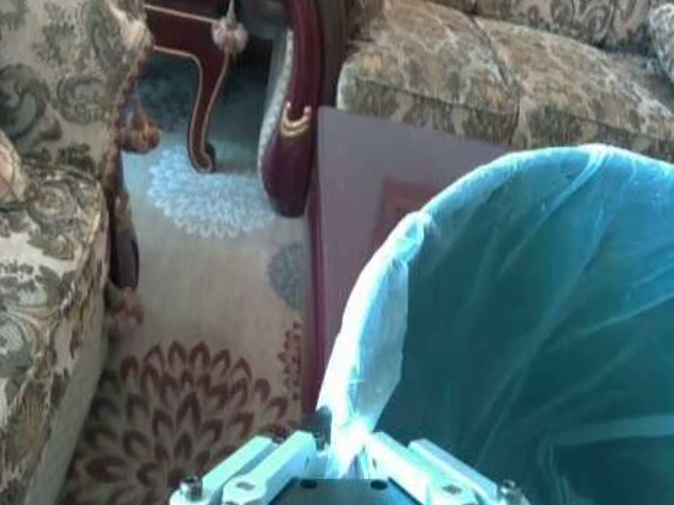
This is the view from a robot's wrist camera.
Question: Camera-to-surface at <22, 140> range? Tell me briefly.
Answer: Around 75.1 cm.

Question: Camera-to-surface at <249, 217> range? Tell me briefly.
Answer: Around 145.5 cm.

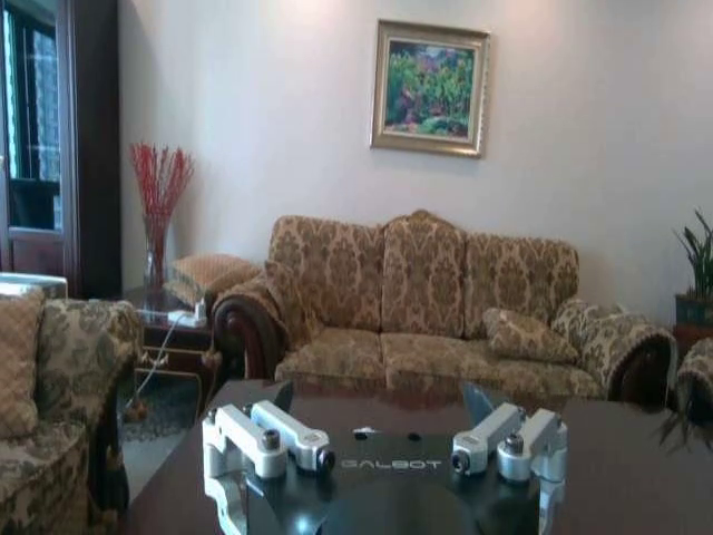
Question: Camera-to-surface at <208, 192> range? Tell me briefly.
Answer: Around 250.2 cm.

Question: Camera-to-surface at <585, 321> range? Tell me briefly.
Answer: Around 197.9 cm.

